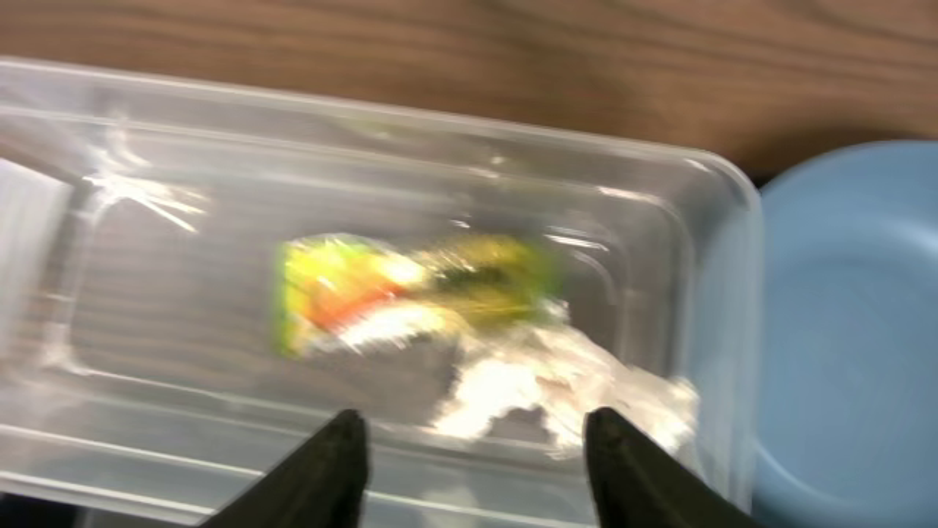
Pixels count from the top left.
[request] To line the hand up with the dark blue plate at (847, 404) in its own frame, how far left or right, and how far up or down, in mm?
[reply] right by 183, then down by 89
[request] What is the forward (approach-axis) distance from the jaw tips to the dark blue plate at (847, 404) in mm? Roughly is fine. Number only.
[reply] 106
